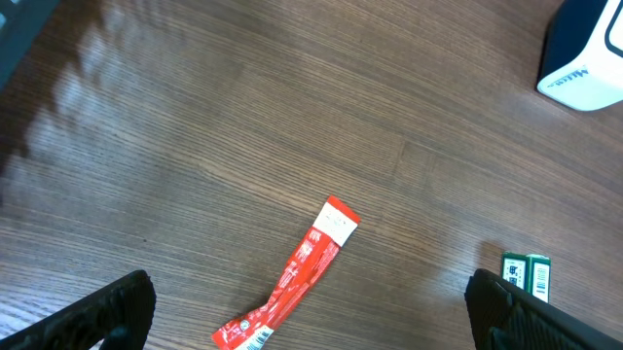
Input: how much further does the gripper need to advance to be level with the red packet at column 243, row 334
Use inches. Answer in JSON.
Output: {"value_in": 3.5}
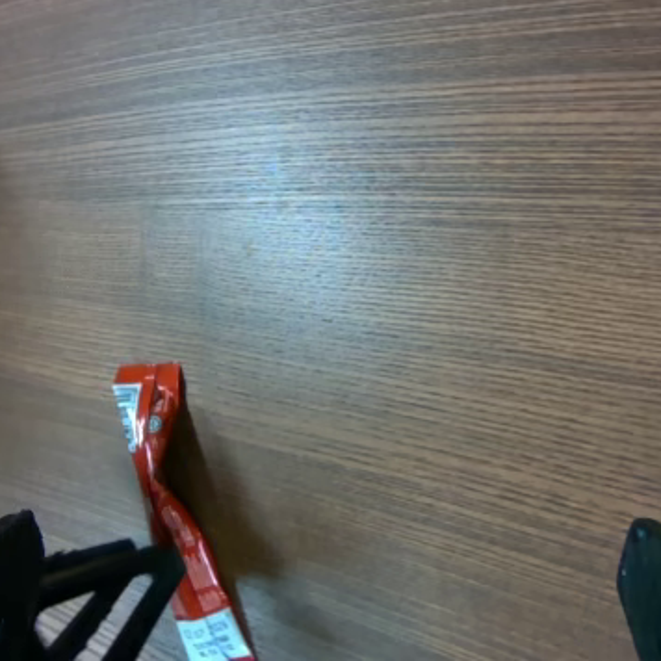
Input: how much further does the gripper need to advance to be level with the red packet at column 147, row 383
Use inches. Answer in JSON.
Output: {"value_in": 6.8}
